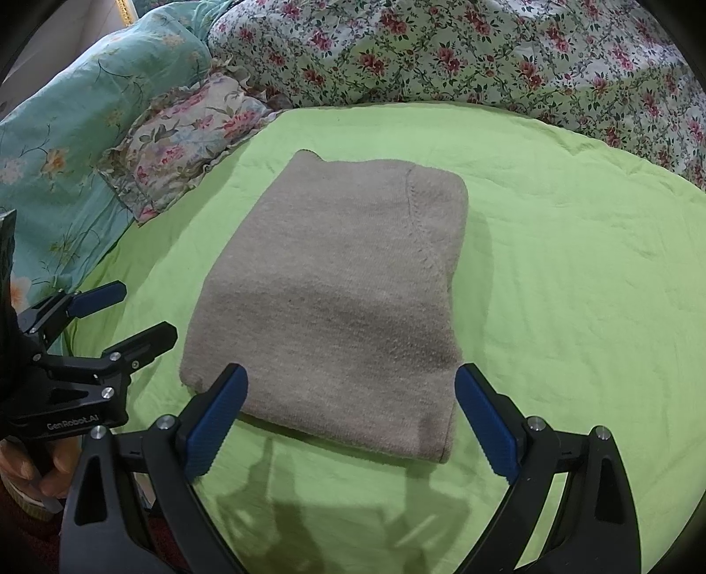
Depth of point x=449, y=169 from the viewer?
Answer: 30.9 centimeters
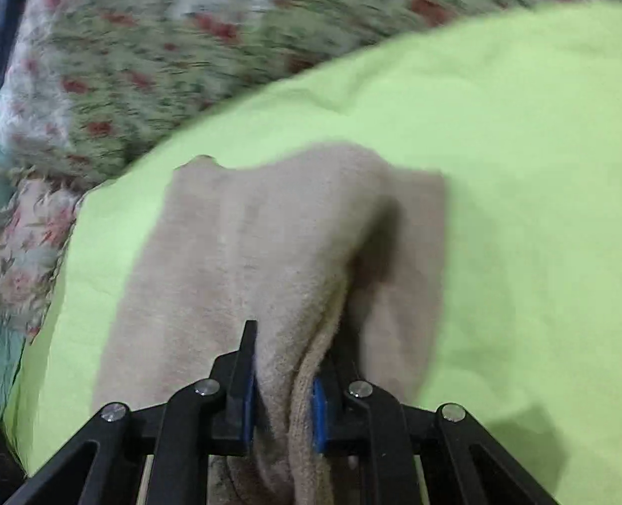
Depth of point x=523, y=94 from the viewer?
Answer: 13.8 centimeters
